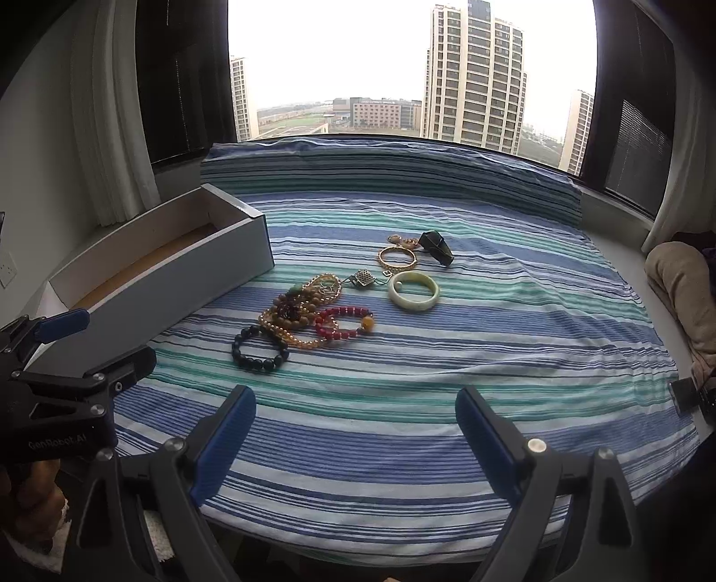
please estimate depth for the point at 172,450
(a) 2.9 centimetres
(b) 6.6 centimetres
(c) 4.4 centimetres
(b) 6.6 centimetres
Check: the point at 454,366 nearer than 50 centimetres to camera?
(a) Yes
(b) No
(a) Yes
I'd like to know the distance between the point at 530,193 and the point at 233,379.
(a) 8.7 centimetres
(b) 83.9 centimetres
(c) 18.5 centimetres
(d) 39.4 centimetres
(b) 83.9 centimetres
